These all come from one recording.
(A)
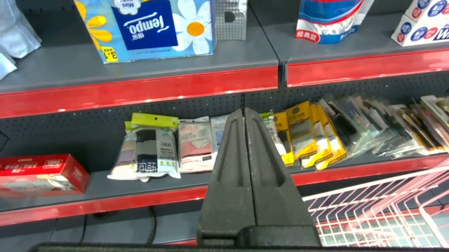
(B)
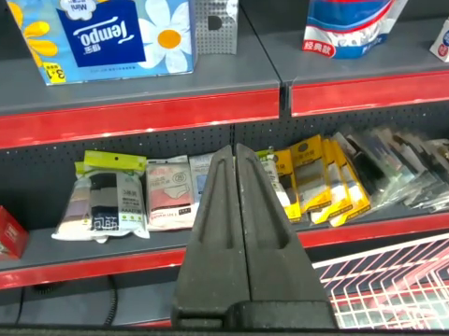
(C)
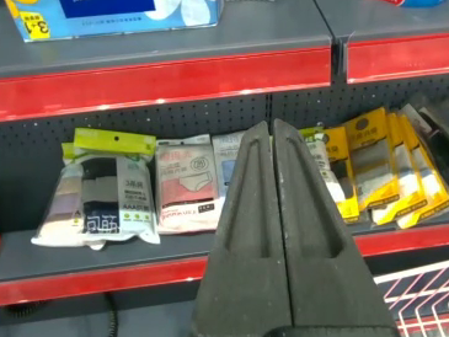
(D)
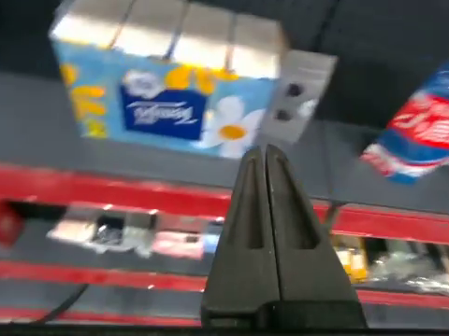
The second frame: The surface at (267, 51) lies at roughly 47.9 centimeters from the camera.
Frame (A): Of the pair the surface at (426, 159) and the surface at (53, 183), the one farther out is the surface at (426, 159).
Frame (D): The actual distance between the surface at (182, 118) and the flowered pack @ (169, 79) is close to 5.6 centimeters.
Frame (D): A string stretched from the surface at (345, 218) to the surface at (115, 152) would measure 30.9 centimeters.
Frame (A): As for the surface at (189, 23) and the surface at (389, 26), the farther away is the surface at (389, 26).
